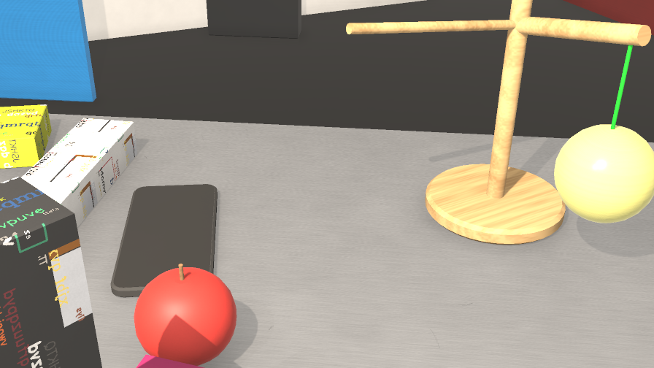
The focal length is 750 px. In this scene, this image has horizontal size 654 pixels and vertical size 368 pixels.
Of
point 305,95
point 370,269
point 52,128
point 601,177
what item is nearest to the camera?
point 601,177

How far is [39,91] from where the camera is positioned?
2.324 m

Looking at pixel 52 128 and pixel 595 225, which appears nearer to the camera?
pixel 595 225

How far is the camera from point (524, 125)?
87.19 inches

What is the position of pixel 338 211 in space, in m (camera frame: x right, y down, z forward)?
(0.009, 0.022, 0.614)

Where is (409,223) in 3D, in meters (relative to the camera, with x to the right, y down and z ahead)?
(0.066, 0.032, 0.599)

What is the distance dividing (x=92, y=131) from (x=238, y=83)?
72.43 inches

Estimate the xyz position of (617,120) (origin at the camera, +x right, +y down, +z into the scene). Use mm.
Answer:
(872, -189, 2254)

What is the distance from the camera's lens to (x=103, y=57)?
268.3 cm

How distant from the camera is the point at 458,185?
2.055ft

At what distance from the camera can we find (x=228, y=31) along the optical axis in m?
2.893

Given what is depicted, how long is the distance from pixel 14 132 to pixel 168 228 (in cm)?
20.0

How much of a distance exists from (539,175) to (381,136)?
0.156 meters

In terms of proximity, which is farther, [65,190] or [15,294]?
[65,190]

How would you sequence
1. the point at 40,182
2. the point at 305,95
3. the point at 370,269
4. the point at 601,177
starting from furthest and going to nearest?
the point at 305,95
the point at 40,182
the point at 370,269
the point at 601,177

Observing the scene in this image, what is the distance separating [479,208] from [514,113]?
0.260 feet

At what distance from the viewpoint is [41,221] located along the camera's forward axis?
0.263 m

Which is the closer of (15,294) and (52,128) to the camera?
(15,294)

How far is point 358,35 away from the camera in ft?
9.617

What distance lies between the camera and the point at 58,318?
0.280m

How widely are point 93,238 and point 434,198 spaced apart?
26.9cm

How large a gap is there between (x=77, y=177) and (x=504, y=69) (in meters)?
0.339

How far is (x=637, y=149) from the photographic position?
1.580ft
